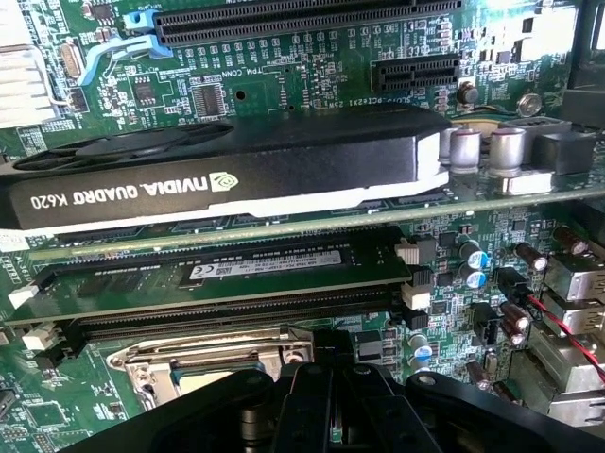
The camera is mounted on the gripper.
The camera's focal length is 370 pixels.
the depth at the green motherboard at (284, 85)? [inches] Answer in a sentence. It's 4.9 in away.
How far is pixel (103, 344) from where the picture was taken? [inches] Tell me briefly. 6.6 in, roughly.
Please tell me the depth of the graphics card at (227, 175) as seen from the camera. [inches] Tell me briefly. Estimated at 2.5 in.
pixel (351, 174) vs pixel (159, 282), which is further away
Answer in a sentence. It's pixel (159, 282).
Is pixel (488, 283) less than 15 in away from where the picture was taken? Yes.
